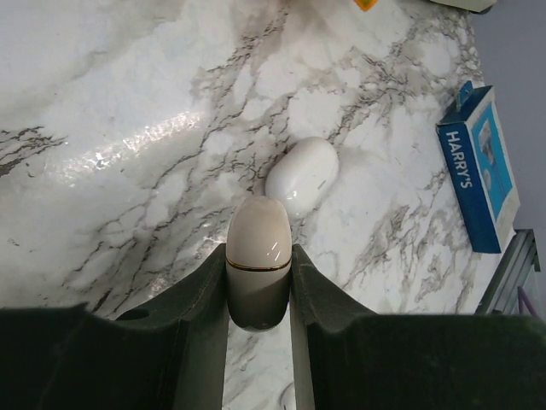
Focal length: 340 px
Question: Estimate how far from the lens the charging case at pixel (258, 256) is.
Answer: 0.114m

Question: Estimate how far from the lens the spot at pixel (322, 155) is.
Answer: 0.226m

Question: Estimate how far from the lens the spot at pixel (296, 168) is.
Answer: 0.215m

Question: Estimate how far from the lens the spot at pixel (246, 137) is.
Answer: 0.216m

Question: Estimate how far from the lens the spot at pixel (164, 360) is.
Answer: 0.052m

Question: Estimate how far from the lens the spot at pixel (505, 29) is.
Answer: 0.485m

